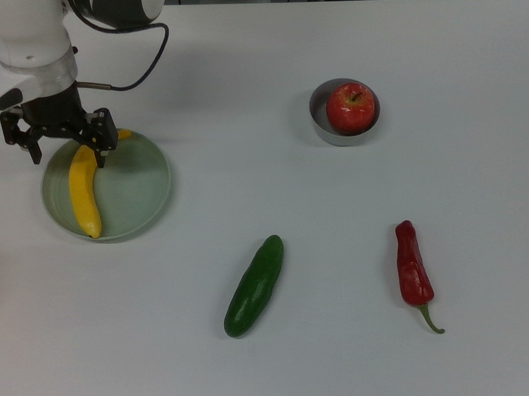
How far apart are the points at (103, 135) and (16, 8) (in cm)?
22.9
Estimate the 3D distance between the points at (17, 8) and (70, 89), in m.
0.143
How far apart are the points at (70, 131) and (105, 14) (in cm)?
18.9
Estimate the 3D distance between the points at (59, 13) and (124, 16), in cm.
7.1
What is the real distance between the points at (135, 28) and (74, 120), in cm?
16.8
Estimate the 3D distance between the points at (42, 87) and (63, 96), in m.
0.039
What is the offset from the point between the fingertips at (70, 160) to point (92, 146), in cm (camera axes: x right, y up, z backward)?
4.7, 1.5, 4.4
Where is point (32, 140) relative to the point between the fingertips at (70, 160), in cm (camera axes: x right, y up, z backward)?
-3.4, 2.2, 5.3
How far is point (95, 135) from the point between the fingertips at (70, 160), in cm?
6.8
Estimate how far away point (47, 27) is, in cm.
64.0
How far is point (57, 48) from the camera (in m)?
0.672
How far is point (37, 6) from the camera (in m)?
0.614
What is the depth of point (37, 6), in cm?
61.6
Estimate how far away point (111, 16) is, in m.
0.670
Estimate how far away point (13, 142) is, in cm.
81.9
